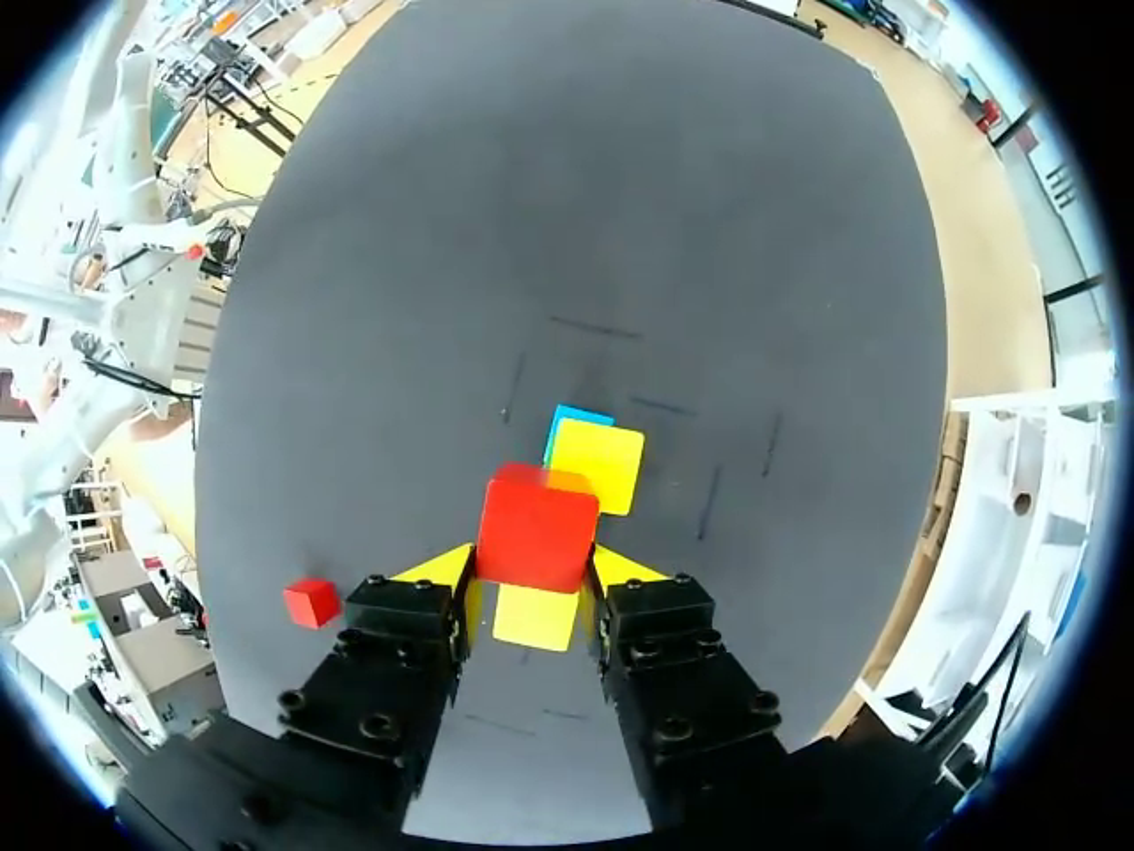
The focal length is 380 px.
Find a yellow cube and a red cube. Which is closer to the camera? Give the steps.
Yellow cube: pixel (605, 452), depth ≈ 12.7 cm
Red cube: pixel (312, 598), depth ≈ 21.3 cm
Comparison: 12.7 < 21.3
Answer: yellow cube
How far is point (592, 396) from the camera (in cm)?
21.5
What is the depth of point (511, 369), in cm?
22.3
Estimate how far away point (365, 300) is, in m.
0.24
